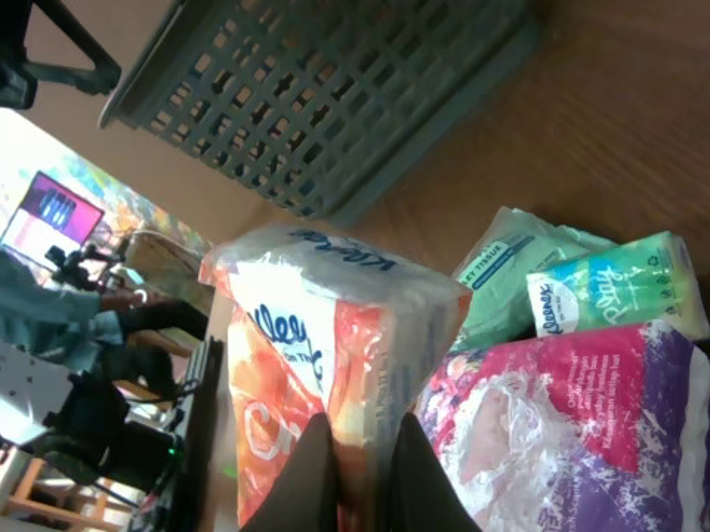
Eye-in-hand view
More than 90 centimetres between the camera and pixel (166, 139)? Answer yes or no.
No
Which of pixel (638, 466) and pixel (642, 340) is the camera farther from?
Pixel (642, 340)
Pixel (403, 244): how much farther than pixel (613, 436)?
Approx. 30.0 centimetres
